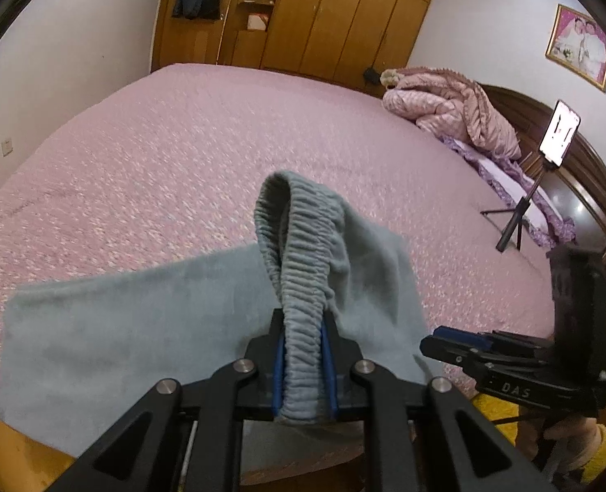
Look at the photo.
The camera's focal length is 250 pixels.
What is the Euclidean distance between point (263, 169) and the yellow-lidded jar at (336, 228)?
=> I can't tell, because I don't see any yellow-lidded jar.
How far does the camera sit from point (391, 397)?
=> 2.4 inches
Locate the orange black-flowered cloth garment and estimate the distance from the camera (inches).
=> I'd need a view that shows the orange black-flowered cloth garment, and this one doesn't.
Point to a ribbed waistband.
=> (297, 260)
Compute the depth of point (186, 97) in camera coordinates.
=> 20.4 inches
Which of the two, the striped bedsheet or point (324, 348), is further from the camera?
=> I can't spot any striped bedsheet.
